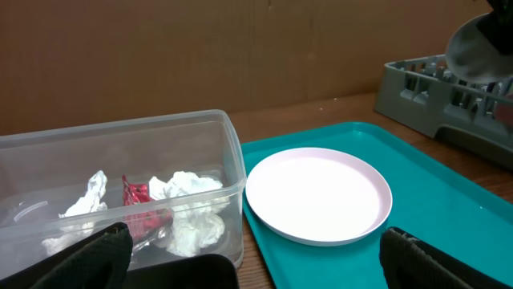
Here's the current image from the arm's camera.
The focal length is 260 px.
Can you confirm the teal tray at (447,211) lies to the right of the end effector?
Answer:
yes
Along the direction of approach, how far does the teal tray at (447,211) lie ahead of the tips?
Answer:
7.3 inches
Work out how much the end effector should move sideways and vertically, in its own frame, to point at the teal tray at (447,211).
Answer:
right: 9.5 inches and down: 5.7 inches
